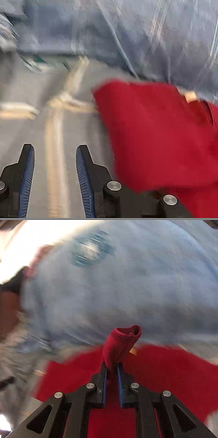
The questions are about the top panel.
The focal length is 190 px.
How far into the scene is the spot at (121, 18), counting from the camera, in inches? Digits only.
12
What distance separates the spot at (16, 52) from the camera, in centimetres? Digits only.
29
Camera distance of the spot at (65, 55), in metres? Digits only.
0.34
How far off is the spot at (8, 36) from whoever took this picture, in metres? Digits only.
0.27
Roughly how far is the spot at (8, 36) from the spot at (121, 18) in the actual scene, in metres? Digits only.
0.20
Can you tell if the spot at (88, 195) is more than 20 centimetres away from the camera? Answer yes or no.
no
